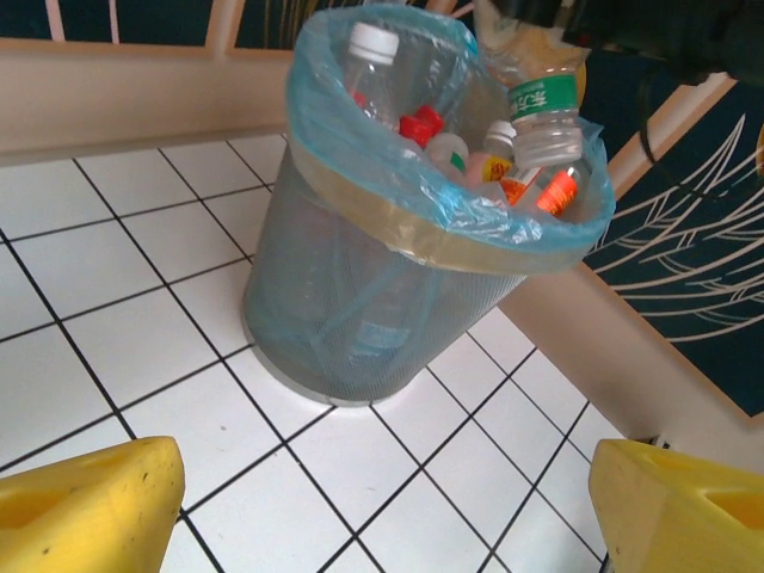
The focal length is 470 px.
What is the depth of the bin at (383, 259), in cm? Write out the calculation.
True span ≈ 22.6 cm
Edge pixels: (275, 186), (586, 249)
Span in pixels = sqrt((586 - 275)^2 + (249 - 186)^2) = 317 px
Distance from the camera = focal length * true span / span in pixels = 470 * 22.6 / 317 = 33.5 cm
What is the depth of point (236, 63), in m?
0.637
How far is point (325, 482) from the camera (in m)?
0.419
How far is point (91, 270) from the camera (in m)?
0.451
